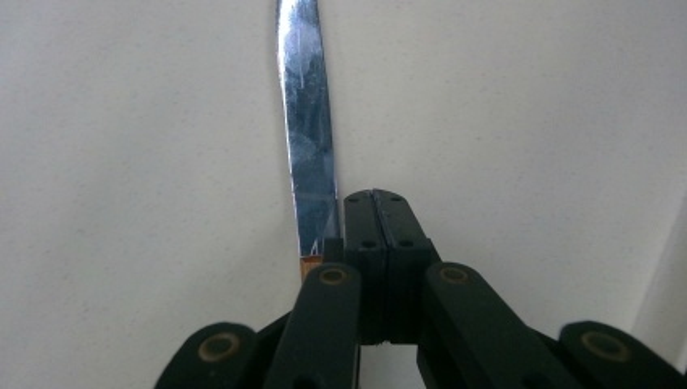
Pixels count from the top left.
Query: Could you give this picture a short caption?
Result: Gripper beside a knife
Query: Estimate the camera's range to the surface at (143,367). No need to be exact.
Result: 12 centimetres
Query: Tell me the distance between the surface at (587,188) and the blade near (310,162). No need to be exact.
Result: 11 centimetres
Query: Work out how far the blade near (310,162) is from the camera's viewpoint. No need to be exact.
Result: 13 centimetres
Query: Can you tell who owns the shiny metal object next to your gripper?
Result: No, I can't tell.
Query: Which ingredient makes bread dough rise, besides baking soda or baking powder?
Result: Yeast
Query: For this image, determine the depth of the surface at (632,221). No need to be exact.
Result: 14 centimetres
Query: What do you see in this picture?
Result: I see my closed black gripper over a plain, pale surface, with a shiny metal knife blade beside its fingertips.
